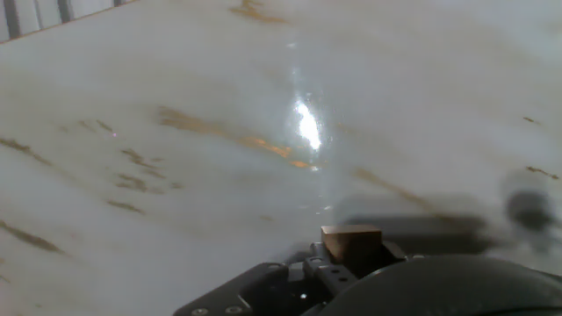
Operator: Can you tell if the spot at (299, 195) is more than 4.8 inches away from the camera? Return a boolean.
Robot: true
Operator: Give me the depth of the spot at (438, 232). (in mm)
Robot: 275
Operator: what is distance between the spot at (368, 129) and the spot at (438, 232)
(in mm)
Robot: 86
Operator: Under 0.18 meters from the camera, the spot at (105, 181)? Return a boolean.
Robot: false
